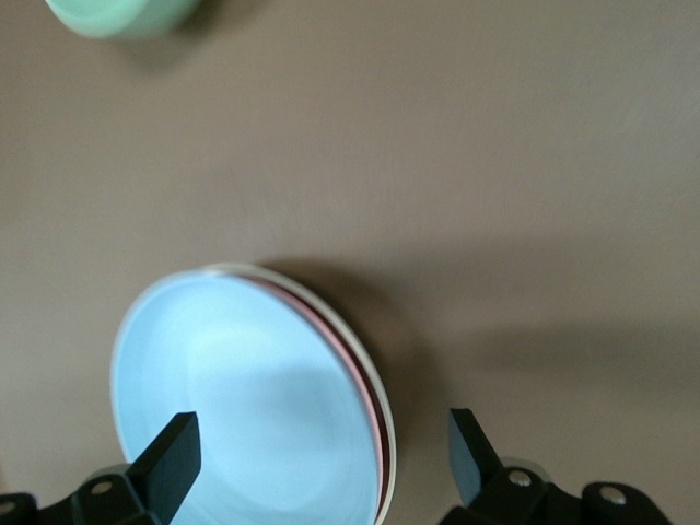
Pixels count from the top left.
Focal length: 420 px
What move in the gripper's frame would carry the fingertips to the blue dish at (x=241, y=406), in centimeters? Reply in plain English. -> Using the gripper's own axes, the move from the fingertips to the blue dish at (x=241, y=406) is 5.9 cm to the left, 4.1 cm down and 9.9 cm forward.
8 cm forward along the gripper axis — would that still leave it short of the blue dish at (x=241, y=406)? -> yes
